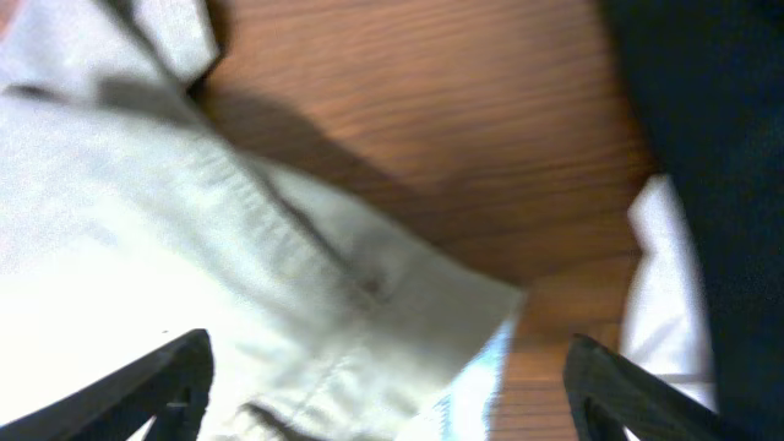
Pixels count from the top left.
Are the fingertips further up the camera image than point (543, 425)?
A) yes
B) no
A)
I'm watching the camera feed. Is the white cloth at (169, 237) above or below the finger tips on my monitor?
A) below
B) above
B)
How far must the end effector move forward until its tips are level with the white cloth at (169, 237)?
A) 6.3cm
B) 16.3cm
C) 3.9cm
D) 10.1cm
A)
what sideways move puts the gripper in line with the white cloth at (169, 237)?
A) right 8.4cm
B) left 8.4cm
B)
